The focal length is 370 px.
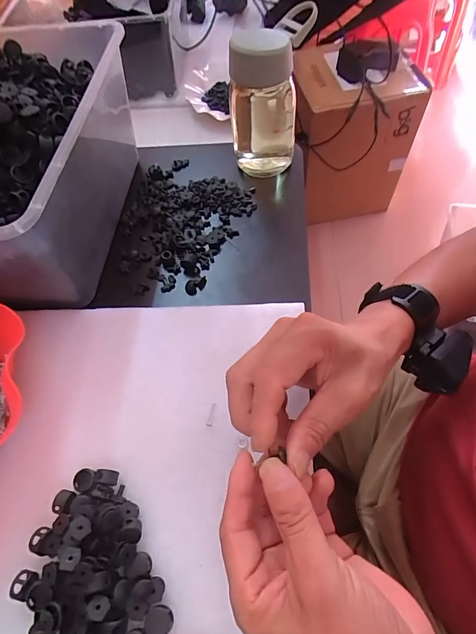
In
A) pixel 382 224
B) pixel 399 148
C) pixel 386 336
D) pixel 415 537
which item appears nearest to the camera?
pixel 386 336

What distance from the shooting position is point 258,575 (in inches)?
7.85

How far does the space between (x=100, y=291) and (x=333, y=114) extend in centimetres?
96.9

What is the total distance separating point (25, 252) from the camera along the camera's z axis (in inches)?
11.18

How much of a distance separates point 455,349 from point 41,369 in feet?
1.196

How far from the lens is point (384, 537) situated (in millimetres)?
375

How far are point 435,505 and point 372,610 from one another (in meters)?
0.201

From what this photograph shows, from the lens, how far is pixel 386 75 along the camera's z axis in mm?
1082

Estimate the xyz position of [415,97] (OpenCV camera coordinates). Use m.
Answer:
(0.522, -0.646, 1.086)

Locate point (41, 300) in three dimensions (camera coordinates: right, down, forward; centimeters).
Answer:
(-19.4, -1.6, 36.5)

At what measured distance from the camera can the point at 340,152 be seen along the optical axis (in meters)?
1.124

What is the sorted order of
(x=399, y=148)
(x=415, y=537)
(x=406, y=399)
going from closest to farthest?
1. (x=415, y=537)
2. (x=406, y=399)
3. (x=399, y=148)

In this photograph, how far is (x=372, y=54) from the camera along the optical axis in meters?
1.111

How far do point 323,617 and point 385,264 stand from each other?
83.54 inches

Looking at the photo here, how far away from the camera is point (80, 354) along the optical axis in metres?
0.354

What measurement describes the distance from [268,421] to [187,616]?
154 mm

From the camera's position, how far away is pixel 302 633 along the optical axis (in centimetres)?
17.4

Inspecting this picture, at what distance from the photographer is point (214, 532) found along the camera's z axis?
268mm

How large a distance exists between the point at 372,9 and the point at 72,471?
167.8 cm

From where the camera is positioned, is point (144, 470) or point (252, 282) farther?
point (252, 282)

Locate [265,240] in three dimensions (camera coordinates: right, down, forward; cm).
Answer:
(3.1, -8.6, 41.5)

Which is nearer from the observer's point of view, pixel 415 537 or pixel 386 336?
pixel 386 336

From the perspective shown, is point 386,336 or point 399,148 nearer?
point 386,336
